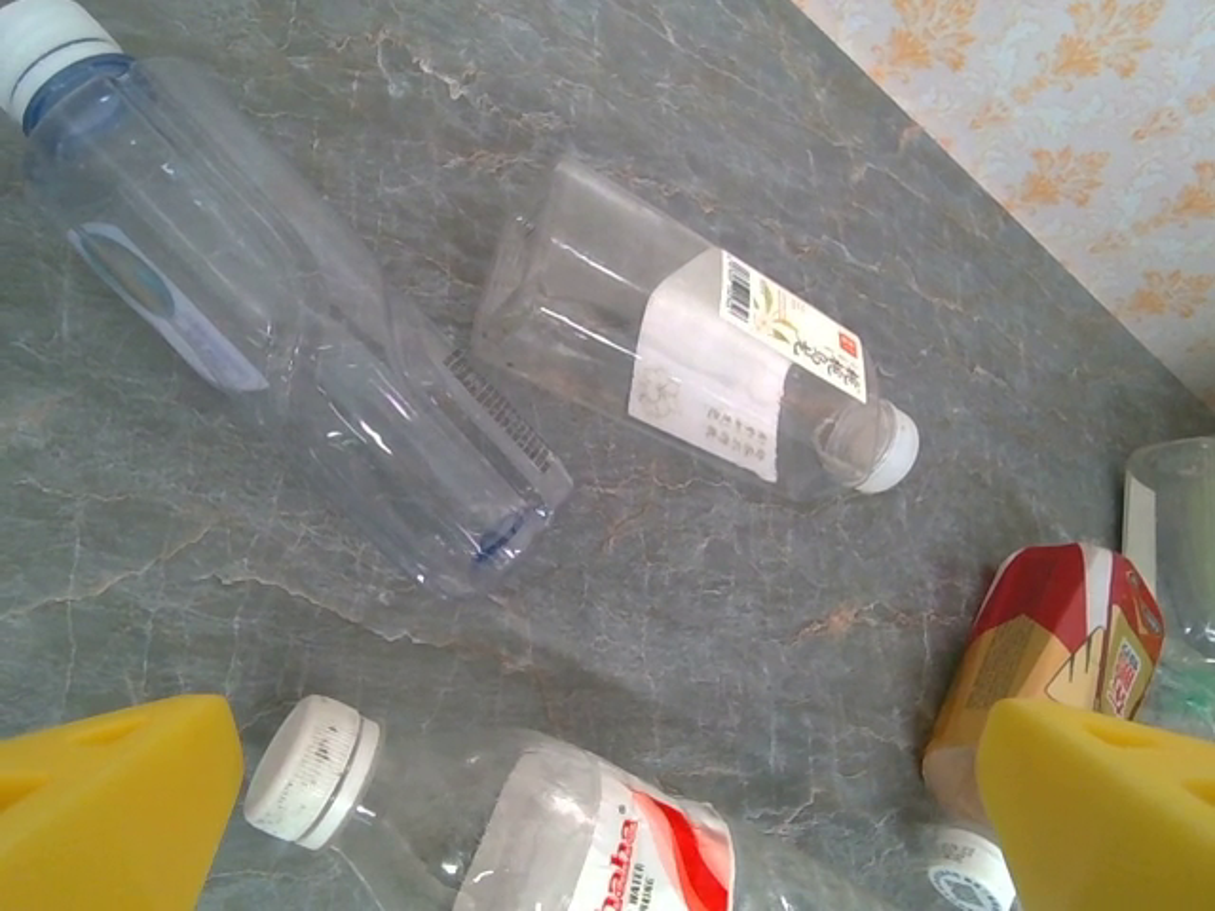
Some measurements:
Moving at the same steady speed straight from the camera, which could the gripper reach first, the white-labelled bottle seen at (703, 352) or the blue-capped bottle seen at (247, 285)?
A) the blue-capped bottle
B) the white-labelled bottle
A)
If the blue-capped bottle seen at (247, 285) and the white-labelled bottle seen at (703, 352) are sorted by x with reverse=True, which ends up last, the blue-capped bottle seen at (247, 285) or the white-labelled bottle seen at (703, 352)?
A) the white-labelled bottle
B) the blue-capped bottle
B)
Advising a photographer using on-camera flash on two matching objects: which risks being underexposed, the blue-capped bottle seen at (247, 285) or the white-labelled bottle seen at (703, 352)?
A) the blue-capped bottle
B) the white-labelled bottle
B)
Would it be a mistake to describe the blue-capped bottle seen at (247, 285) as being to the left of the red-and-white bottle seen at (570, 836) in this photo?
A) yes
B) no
B)
